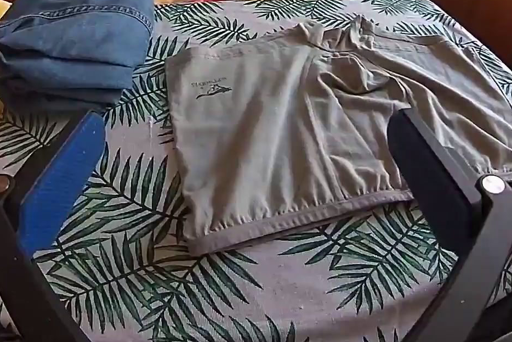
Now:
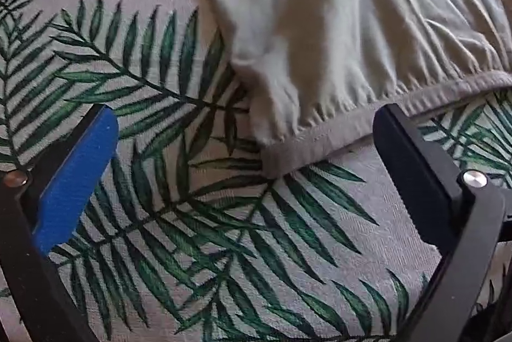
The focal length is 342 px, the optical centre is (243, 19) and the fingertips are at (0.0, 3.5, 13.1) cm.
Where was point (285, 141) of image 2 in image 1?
[199, 238]
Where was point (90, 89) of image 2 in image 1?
[101, 203]
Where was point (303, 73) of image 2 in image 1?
[220, 200]
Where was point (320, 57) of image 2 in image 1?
[230, 192]
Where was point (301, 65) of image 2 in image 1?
[220, 195]
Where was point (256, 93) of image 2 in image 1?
[191, 211]
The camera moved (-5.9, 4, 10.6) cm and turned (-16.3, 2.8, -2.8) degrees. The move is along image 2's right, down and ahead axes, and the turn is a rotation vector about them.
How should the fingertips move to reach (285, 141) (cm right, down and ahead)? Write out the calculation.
Match in image 1: (199, 238)
Lens distortion: too large to triangulate
Depth by eye: about 11.8 cm
Right of the camera: about 1.5 cm
Down from the camera: about 4.4 cm
From the fingertips = (right, down, depth) - fingertips = (1.5, 4.4, 11.8) - (0.0, 3.5, 13.1) = (1.5, 0.9, -1.3) cm
Between the fingers? yes
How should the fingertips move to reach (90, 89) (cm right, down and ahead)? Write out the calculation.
Match in image 1: (101, 203)
Lens distortion: too large to triangulate
Depth by eye: about 14.5 cm
Right of the camera: about -7.1 cm
Down from the camera: about 3.2 cm
From the fingertips = (right, down, depth) - fingertips = (-7.1, 3.2, 14.5) - (0.0, 3.5, 13.1) = (-7.1, -0.3, 1.4) cm
Between the fingers? no
